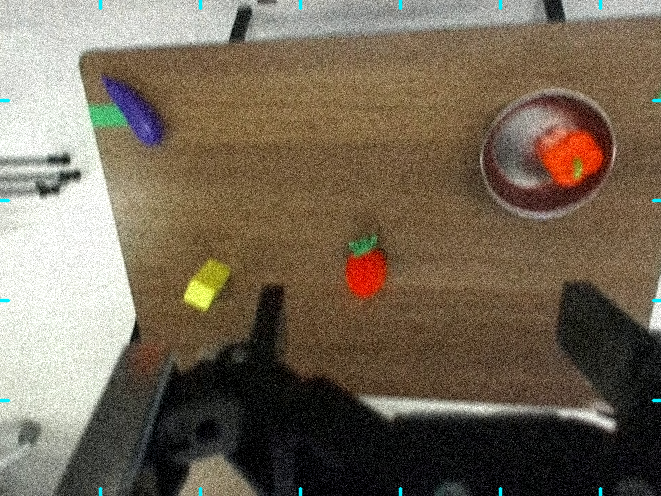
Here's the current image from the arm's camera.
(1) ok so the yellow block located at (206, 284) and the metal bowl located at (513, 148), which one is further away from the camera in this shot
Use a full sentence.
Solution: As for the yellow block located at (206, 284) and the metal bowl located at (513, 148), the farther away is the yellow block.
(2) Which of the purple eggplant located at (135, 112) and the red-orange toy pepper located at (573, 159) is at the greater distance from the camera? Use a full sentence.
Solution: Comparing how far the purple eggplant located at (135, 112) and the red-orange toy pepper located at (573, 159) are from the camera, the farther is the purple eggplant.
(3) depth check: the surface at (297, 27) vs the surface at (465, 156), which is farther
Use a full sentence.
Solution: Out of the surface at (297, 27) and the surface at (465, 156), the one further from the camera is the surface at (297, 27).
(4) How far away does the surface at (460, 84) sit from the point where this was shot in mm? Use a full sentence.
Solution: The distance between the lens and the surface at (460, 84) is 501 mm.
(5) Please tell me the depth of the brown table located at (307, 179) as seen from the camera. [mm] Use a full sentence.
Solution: The estimated depth of the brown table located at (307, 179) from the camera is 571 mm.
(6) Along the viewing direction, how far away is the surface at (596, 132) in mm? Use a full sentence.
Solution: The picture puts the surface at (596, 132) at a depth of 466 mm.
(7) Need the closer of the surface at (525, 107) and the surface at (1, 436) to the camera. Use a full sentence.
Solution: Of the surface at (525, 107) and the surface at (1, 436), nearest the camera position is the surface at (525, 107).
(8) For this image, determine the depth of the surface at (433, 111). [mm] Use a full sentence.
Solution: The surface at (433, 111) has a depth from the camera of 517 mm.
